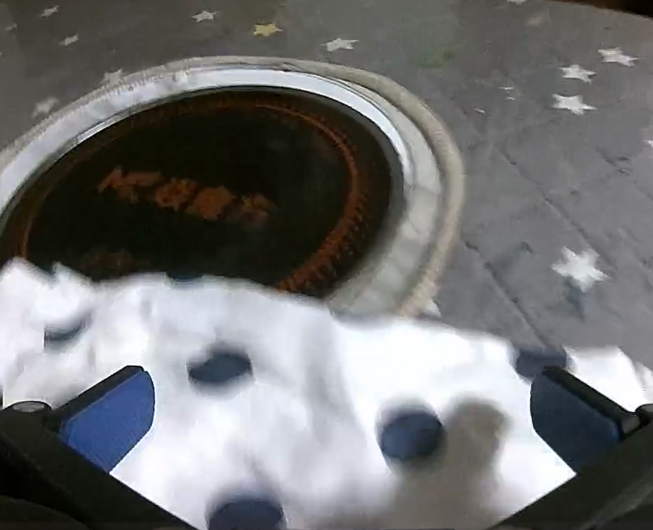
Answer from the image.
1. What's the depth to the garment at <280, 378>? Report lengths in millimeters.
I'd estimate 170 mm.
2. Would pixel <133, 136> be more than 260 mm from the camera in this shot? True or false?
true
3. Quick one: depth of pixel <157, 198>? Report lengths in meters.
0.311 m, roughly.
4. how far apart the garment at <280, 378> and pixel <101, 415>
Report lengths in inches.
Close to 2.8 in.
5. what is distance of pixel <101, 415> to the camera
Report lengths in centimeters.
Maybe 10.7 cm.
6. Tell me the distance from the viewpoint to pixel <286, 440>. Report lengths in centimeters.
Pixel <286, 440> sits about 15.7 cm away.
